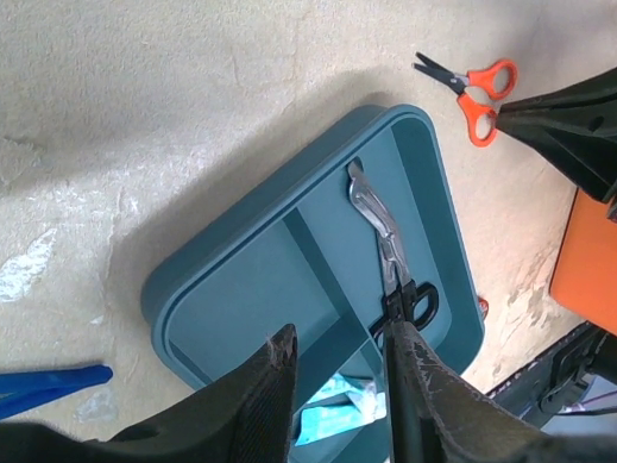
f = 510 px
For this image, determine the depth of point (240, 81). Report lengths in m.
It's 0.206 metres away.

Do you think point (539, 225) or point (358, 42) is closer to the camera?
Point (358, 42) is the nearer one.

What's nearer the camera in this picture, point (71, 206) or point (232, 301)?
Should be point (71, 206).

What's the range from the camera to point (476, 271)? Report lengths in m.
That's 0.367 metres.

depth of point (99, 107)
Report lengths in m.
Approximately 0.181 metres.

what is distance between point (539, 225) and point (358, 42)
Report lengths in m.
I'd say 0.250 metres.

